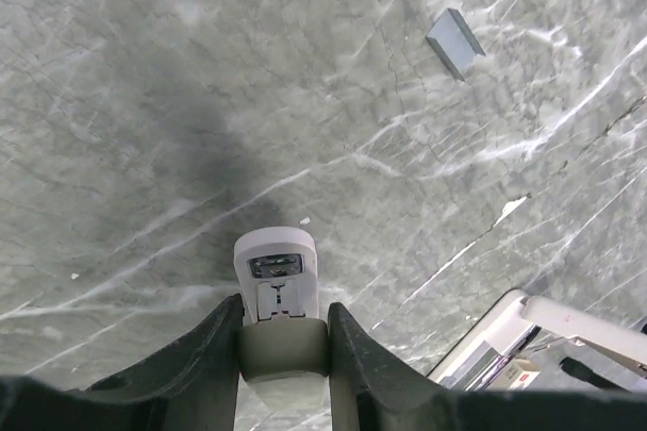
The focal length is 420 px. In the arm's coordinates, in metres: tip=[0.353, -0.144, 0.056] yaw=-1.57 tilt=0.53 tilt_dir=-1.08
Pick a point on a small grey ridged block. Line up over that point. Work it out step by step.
Small grey ridged block: at (451, 37)
Spot straight below the gripper: (288, 307)
Error right in the picture ≈ 0.090 m
Error up in the picture ≈ 0.076 m
Picture right, in the arm's axes = (cos(yaw), sin(yaw)) = (cos(-1.57), sin(-1.57)) = (0.001, -1.000)
Picture up, in the arm's axes = (-sin(yaw), cos(yaw)) = (1.000, 0.001)
Move = error right * picture right + error up * picture up = 0.090 * (0.001, -1.000) + 0.076 * (1.000, 0.001) = (0.076, -0.090) m
New position = tip + move = (0.353, -0.144) + (0.076, -0.090) = (0.429, -0.234) m
Distance to move = sqrt(0.076^2 + (-0.090)^2) = 0.118 m
Lined up already (within 0.02 m)? 0.118 >= 0.02, so no
